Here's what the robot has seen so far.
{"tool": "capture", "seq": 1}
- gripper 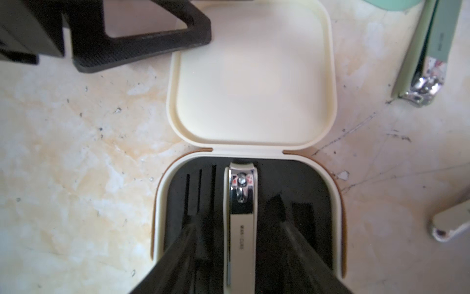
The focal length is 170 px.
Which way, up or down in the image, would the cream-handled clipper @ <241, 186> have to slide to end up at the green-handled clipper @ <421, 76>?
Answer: Up.
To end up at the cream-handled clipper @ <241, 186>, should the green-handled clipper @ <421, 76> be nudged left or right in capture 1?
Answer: Left.
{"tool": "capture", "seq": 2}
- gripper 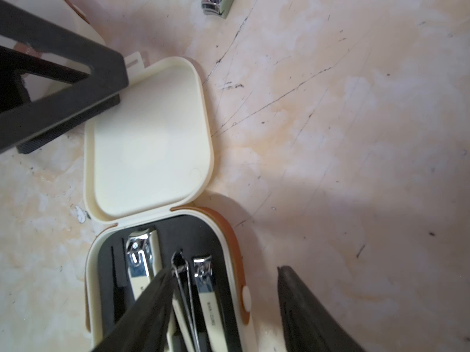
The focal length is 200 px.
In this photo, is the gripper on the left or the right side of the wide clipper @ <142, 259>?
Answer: Right.
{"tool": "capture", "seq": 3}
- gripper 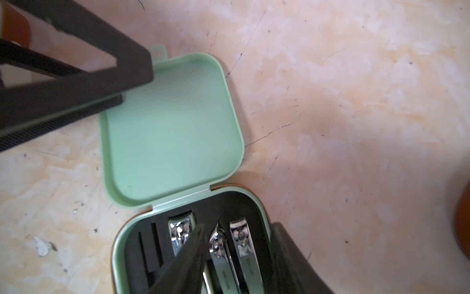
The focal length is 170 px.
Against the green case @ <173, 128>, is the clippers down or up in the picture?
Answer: Down.
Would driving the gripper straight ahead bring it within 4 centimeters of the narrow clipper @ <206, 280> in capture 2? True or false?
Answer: True.
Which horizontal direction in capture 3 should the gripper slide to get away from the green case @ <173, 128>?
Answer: Right.
